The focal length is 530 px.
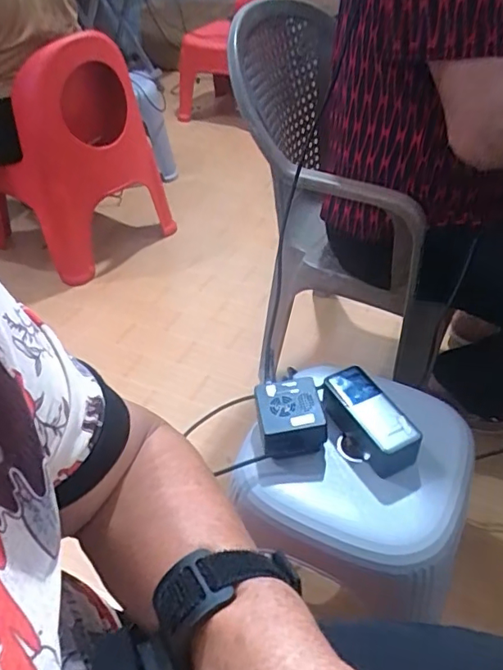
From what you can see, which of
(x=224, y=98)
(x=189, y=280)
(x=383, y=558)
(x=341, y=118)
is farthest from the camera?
(x=224, y=98)

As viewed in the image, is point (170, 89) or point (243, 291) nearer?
point (243, 291)

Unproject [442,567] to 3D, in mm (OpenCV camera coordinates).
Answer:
(190, 230, 527)

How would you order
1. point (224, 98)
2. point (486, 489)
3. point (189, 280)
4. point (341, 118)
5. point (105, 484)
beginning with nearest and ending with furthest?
point (105, 484), point (341, 118), point (486, 489), point (189, 280), point (224, 98)

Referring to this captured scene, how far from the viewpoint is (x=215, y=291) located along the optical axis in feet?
4.512

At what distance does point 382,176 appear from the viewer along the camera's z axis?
0.856 metres

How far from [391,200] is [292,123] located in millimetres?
621

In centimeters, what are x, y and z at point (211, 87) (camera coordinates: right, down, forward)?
(-15.3, -95.5, 205.0)

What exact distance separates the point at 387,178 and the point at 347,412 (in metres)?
0.428

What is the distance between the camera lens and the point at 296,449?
0.607m

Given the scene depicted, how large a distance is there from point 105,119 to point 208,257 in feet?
1.695

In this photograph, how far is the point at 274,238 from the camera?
1.570 m

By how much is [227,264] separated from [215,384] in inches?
18.92

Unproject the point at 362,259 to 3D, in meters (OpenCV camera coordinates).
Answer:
(0.175, -0.119, 0.836)

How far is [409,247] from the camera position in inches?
29.30

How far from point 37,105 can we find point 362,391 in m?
0.876

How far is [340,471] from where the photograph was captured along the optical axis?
608mm

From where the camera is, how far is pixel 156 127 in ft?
5.038

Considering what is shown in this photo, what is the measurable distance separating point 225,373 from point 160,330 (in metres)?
0.218

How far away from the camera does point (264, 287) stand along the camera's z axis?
132.5cm

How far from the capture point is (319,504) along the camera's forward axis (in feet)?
1.932

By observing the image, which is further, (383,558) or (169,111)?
(169,111)

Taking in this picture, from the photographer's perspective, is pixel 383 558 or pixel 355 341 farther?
pixel 355 341
